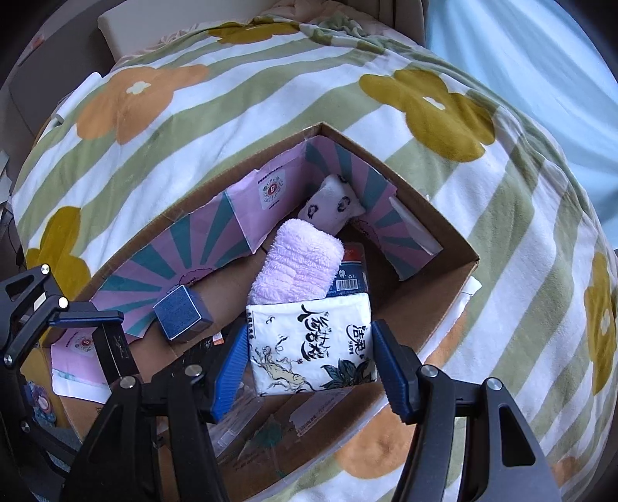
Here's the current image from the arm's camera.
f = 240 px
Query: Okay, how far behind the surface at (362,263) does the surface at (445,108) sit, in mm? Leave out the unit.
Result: 74
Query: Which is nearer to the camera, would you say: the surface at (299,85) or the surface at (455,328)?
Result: surface at (455,328)
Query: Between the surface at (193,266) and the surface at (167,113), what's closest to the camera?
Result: surface at (193,266)
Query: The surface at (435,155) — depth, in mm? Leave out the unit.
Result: 256
